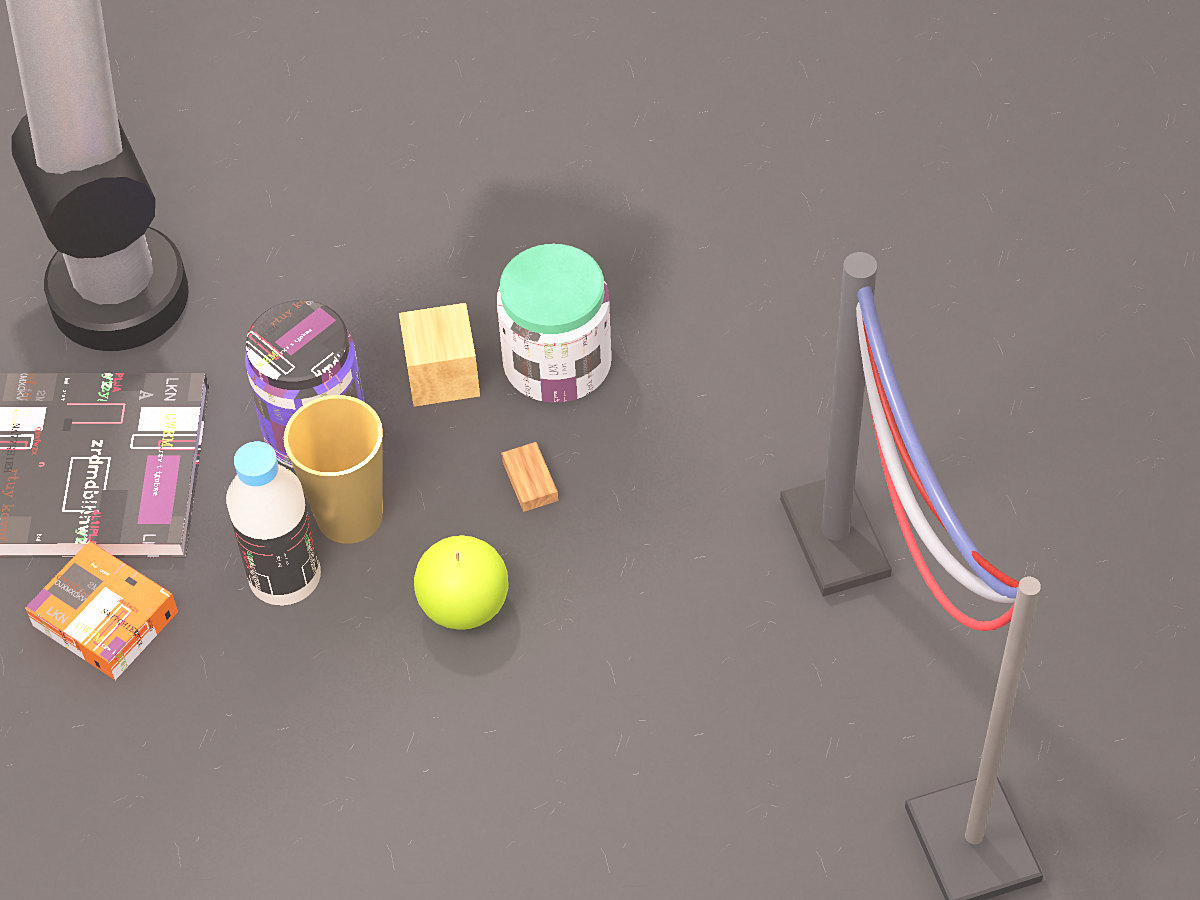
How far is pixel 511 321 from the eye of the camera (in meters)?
1.889

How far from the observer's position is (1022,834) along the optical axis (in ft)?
5.614

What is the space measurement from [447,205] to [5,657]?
21.14 inches

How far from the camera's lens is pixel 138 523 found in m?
1.874

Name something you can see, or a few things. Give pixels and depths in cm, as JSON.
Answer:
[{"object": "block", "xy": [529, 476], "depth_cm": 189.5}, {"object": "cup", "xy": [339, 447], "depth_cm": 186.8}]

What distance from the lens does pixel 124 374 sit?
1955 mm

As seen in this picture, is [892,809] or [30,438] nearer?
[892,809]

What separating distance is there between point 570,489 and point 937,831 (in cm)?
39.9

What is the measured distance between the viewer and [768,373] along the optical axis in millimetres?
1963

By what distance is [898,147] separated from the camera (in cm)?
209.5

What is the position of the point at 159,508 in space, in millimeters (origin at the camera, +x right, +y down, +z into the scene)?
(-338, 45, 1881)

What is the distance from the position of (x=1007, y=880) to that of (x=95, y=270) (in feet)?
2.785

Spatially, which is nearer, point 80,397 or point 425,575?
point 425,575

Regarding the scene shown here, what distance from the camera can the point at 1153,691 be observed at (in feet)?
5.870

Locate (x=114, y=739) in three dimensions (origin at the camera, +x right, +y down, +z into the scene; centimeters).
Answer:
(-35.5, 21.2, 179.1)

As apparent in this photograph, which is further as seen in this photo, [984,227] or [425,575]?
[984,227]

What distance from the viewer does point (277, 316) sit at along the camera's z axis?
73.06 inches

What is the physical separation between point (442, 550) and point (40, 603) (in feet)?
1.000
